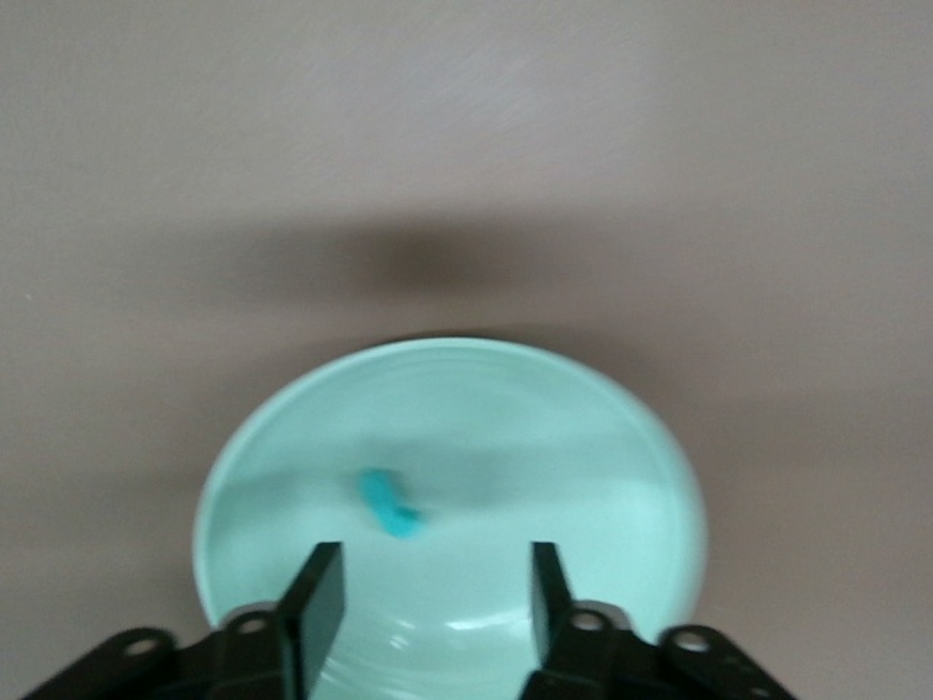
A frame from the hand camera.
How far does the green plate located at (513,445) sit from the gripper fingertips?
a) 0.04 m
b) 0.02 m
c) 0.01 m
d) 0.08 m
Answer: d
